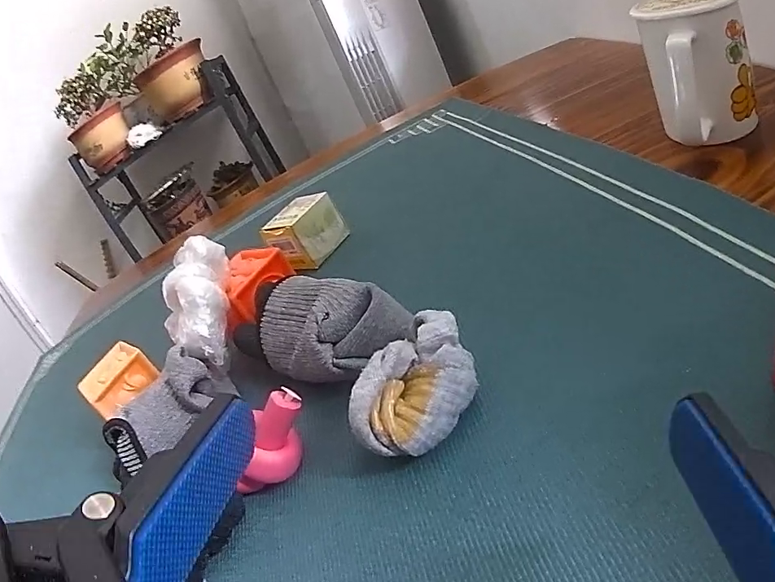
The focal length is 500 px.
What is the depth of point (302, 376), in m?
0.260
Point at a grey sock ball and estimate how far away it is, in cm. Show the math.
Pixel: (409, 390)
Edges: (359, 442), (464, 346)
Size in pixels = sqrt((464 - 359)^2 + (442 - 346)^2) = 142 px
True size ≈ 6.0 cm
Depth = focal length * true size / size in pixels = 500 * 6.0 / 142 = 21.1 cm
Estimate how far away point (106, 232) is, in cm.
172.6
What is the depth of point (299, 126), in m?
1.576
